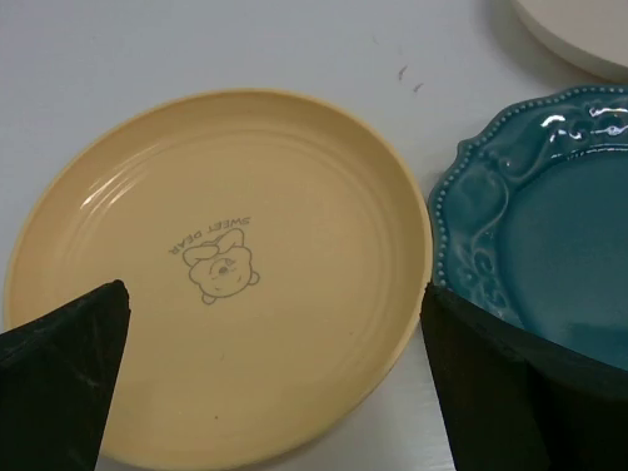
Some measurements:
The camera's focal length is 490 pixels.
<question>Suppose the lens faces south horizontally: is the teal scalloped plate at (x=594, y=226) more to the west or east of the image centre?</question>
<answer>west</answer>
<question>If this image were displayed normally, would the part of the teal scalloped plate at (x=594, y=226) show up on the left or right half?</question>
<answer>right</answer>
